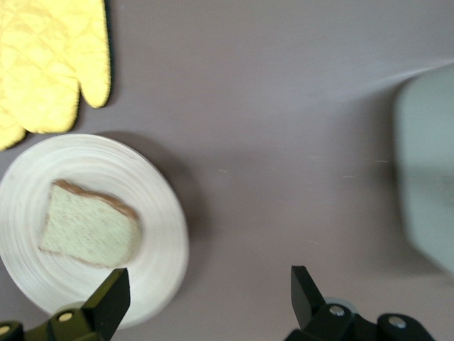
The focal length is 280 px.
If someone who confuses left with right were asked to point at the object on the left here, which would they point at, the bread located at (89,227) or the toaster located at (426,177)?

the toaster

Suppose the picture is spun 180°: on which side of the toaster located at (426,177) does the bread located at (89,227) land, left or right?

right

